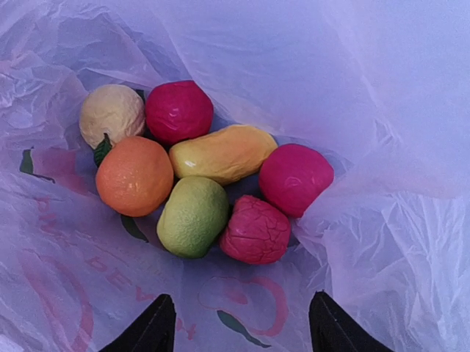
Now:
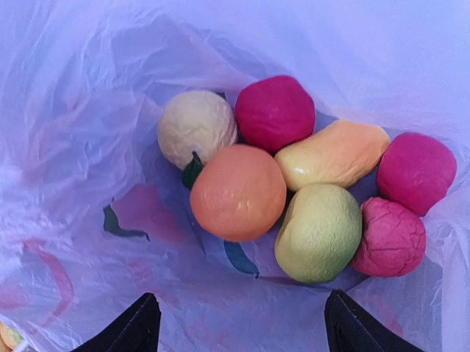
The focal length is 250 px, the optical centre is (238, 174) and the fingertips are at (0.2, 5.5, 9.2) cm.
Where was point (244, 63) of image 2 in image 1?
[164, 66]
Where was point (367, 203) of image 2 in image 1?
[240, 198]
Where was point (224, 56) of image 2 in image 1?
[148, 57]
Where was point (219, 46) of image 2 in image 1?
[147, 48]
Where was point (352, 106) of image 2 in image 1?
[248, 115]
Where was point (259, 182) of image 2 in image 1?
[146, 169]
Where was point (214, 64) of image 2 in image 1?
[137, 62]
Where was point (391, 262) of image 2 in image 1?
[248, 249]
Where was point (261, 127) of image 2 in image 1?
[161, 122]
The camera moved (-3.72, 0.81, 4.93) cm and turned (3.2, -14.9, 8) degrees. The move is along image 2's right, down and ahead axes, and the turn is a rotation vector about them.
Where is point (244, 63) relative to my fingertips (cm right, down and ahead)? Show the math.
Same point in image 1: (164, 66)
Lens distortion: too large to triangulate
Depth ≈ 21.3 cm
Right of the camera ≈ 0.6 cm
Down from the camera ≈ -10.2 cm
From the fingertips = (right, down, depth) − fingertips = (0.6, -10.2, 21.3) − (0.2, 5.5, 9.2) = (0.4, -15.7, 12.1) cm
Between the fingers? no
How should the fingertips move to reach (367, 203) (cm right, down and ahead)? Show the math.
Same point in image 1: (240, 198)
Lens distortion: too large to triangulate
Depth ≈ 17.7 cm
Right of the camera ≈ 10.1 cm
Down from the camera ≈ 2.3 cm
From the fingertips = (right, down, depth) − fingertips = (10.1, 2.3, 17.7) − (0.2, 5.5, 9.2) = (9.9, -3.2, 8.5) cm
Between the fingers? no
